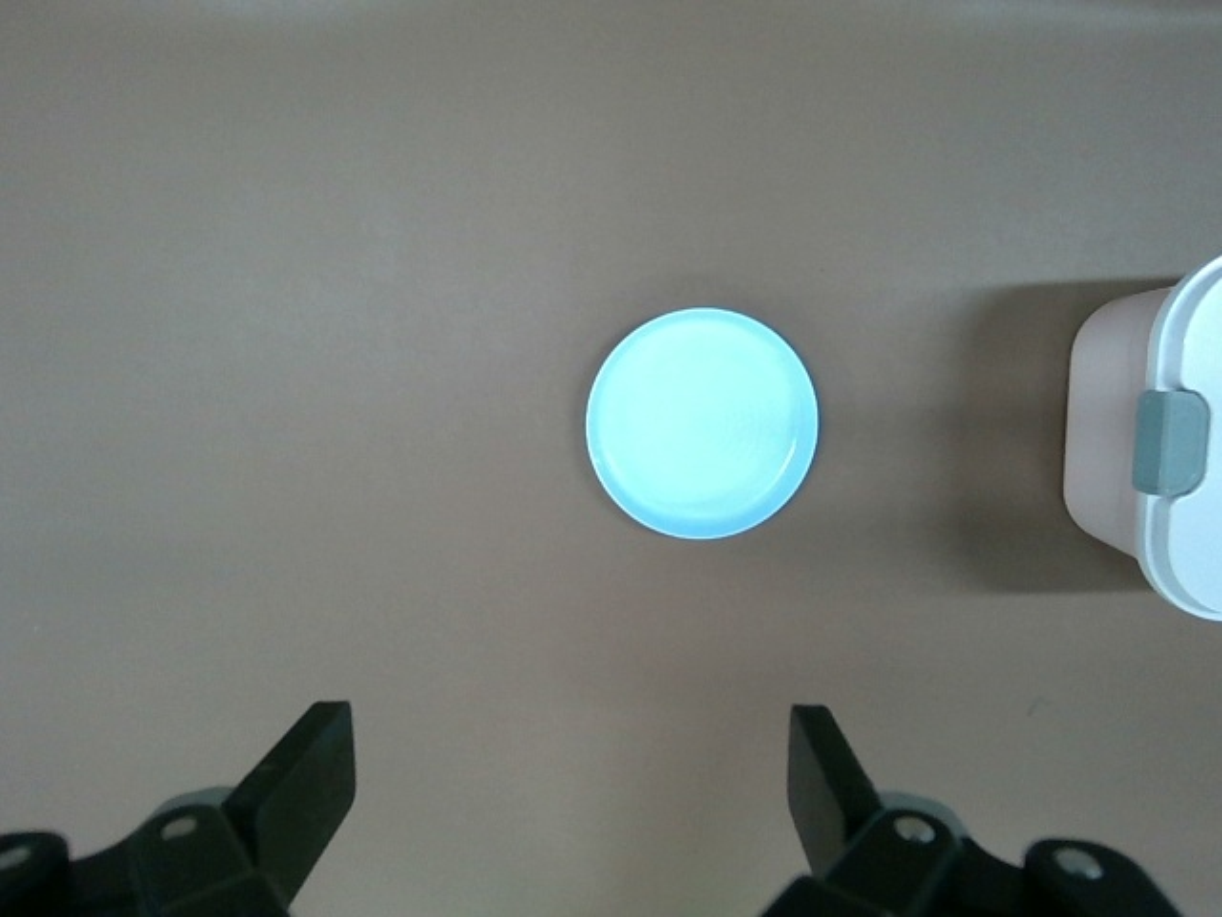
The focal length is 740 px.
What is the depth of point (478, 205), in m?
0.590
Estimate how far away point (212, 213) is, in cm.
59.4
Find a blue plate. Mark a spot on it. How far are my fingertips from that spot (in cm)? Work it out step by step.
Where the fingertips would meet: pixel (570, 746), depth ≈ 16.4 cm
Blue plate: pixel (703, 425), depth ≈ 61.0 cm
Forward = object depth - fingertip depth = 61.0 - 16.4 = 44.6 cm
Right of the fingertips ≈ 8.1 cm
Down from the fingertips ≈ -9.6 cm
Total distance = √(forward² + right² + down²) = √(44.6² + 8.1² + (-9.6)²) = 46.3 cm
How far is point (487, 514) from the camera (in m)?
0.627
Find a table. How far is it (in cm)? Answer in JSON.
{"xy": [569, 746], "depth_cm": 65.7}
